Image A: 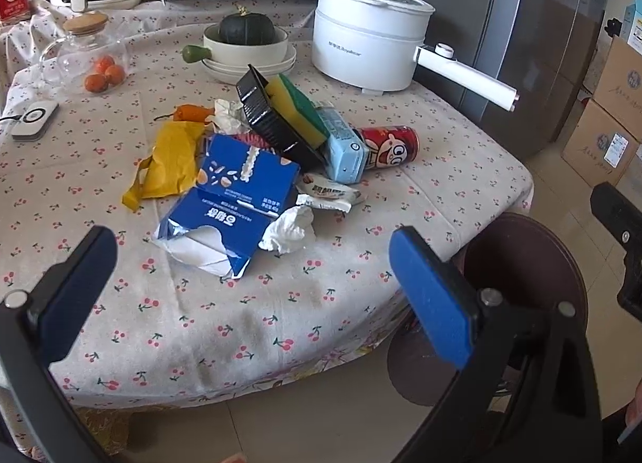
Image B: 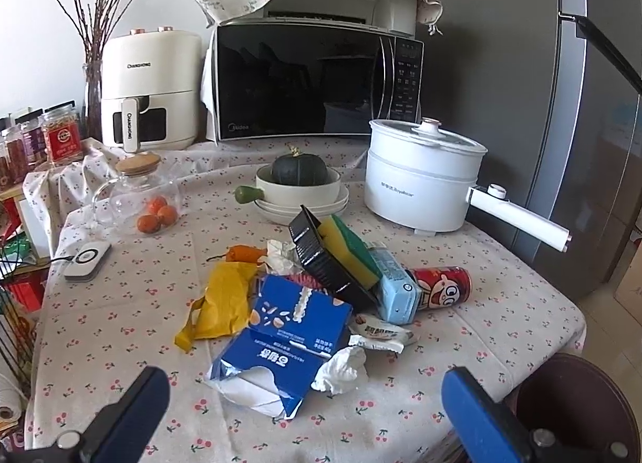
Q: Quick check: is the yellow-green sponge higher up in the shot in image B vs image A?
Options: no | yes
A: no
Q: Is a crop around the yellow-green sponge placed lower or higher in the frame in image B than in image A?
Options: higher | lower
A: lower
